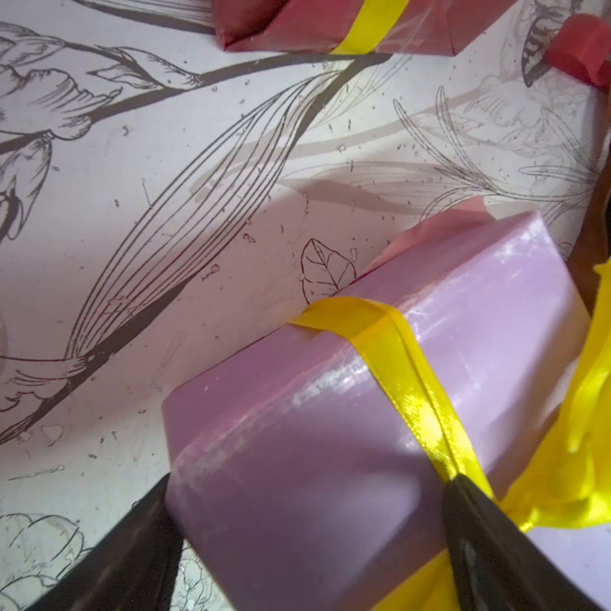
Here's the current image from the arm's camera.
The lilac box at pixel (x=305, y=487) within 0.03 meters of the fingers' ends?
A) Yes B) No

A) Yes

